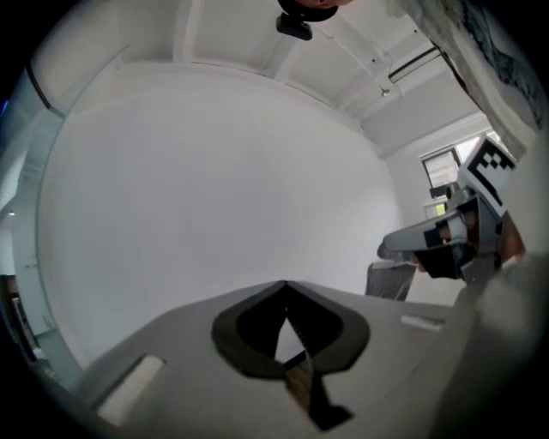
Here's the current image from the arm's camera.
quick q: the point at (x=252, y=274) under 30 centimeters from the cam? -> no
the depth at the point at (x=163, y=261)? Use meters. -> Roughly 0.475 meters from the viewpoint.
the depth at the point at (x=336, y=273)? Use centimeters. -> 92.6 centimeters.
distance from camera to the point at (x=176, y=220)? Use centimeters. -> Maybe 54.2 centimeters.
